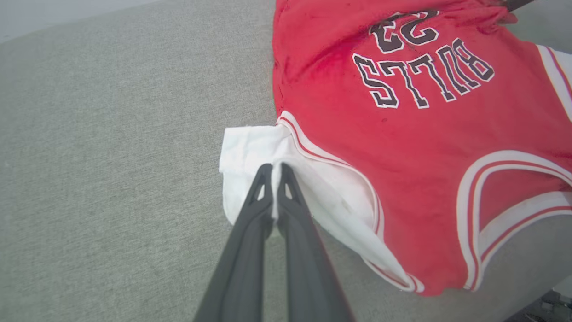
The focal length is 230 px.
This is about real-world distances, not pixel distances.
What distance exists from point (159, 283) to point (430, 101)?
0.911 feet

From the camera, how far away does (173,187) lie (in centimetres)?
17.9

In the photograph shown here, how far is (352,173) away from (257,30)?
210 millimetres

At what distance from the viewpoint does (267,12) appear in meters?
0.29

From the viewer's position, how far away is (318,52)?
0.23m

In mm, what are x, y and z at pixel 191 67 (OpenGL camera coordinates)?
(-102, 101, -237)

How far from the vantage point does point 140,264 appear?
157 millimetres

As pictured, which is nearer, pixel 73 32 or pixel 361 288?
pixel 361 288

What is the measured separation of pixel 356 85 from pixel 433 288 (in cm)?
18.0

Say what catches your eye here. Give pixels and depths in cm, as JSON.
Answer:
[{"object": "white sleeve", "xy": [252, 147], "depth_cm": 17.0}]

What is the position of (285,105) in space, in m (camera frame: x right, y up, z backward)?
(-0.001, 0.051, -0.208)

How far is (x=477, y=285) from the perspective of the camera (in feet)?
0.53

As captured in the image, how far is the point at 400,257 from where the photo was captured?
0.16 m

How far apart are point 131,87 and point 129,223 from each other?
141mm

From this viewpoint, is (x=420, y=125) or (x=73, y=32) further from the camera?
(x=73, y=32)

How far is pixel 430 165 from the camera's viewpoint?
0.19 meters

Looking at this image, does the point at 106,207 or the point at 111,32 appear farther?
the point at 111,32

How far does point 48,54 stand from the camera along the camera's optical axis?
0.26 metres
